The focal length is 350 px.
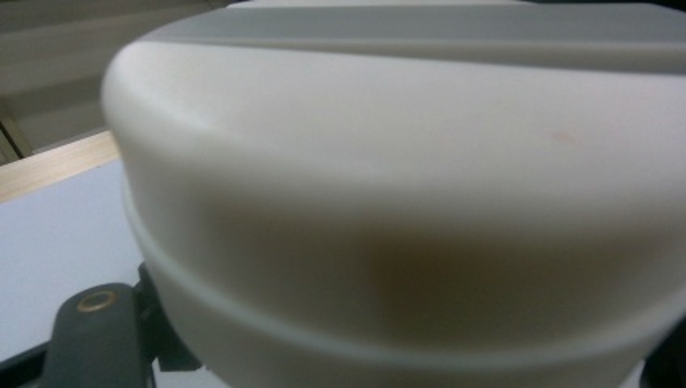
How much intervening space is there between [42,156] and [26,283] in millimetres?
186

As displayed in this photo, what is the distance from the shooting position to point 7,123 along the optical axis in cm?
104.9

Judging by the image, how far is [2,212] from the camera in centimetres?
19.6

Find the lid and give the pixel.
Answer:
(405, 162)

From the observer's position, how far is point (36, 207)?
0.657 feet

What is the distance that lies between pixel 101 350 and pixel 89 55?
4.712 feet

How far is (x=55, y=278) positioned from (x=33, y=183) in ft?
0.492

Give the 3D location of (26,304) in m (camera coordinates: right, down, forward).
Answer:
(-0.134, 0.047, 0.148)

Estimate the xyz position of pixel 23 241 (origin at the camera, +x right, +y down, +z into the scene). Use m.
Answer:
(-0.164, 0.024, 0.178)

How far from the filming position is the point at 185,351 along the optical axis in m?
0.071

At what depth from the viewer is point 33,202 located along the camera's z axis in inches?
8.02

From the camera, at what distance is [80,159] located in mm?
287

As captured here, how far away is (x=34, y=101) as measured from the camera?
1.080m

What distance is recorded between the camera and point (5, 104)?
1.030m
